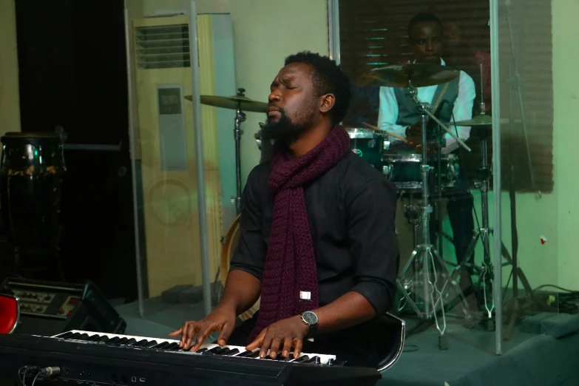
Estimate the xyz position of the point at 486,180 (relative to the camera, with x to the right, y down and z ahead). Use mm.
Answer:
(976, -61, 3598)

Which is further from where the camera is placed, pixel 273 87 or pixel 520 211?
pixel 520 211

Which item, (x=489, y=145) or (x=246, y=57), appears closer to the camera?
(x=489, y=145)

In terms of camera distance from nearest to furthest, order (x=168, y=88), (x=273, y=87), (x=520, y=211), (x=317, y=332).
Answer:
(x=317, y=332) < (x=273, y=87) < (x=520, y=211) < (x=168, y=88)

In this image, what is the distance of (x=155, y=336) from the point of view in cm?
408

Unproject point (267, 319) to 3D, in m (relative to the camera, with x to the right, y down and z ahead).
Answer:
(-0.06, 0.37, 2.12)

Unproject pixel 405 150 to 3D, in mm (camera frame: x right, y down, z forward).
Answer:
(630, -231, 3934)

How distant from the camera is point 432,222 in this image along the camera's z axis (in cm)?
391

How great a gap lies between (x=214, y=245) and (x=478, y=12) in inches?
77.1

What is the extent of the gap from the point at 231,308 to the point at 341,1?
288 cm

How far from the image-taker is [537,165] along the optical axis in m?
3.73

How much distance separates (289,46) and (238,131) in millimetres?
822

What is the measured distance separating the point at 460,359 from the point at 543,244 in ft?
2.75

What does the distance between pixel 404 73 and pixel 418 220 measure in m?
0.81

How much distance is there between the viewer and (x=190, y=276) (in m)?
4.31

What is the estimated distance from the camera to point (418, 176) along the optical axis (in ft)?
12.4

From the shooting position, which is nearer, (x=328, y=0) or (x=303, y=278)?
(x=303, y=278)

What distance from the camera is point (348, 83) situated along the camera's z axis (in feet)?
7.45

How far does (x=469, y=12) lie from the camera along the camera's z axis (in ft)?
13.0

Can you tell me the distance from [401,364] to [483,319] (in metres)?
0.58

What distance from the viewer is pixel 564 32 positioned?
400cm

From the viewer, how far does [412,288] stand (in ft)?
12.7

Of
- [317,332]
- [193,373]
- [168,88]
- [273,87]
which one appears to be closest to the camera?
[193,373]
